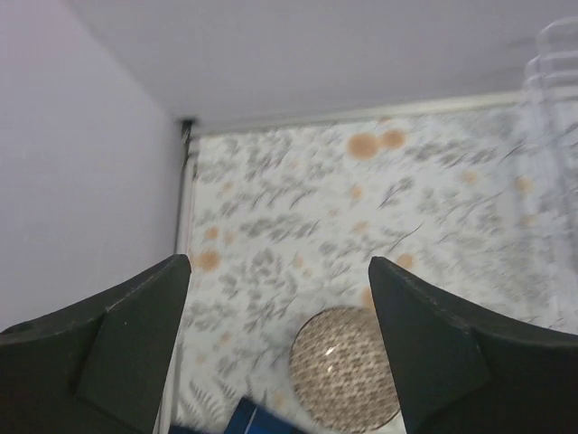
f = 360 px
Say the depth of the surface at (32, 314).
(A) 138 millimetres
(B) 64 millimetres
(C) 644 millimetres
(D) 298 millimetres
D

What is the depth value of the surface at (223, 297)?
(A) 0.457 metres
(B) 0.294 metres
A

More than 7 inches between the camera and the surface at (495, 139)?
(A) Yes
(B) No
A

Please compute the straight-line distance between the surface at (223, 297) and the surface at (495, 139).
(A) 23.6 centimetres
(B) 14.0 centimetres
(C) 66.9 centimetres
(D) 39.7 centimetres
D

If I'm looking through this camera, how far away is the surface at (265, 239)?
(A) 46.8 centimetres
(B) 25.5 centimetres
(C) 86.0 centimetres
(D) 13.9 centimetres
A

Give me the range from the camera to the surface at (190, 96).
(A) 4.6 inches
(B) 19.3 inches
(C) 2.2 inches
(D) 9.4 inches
B

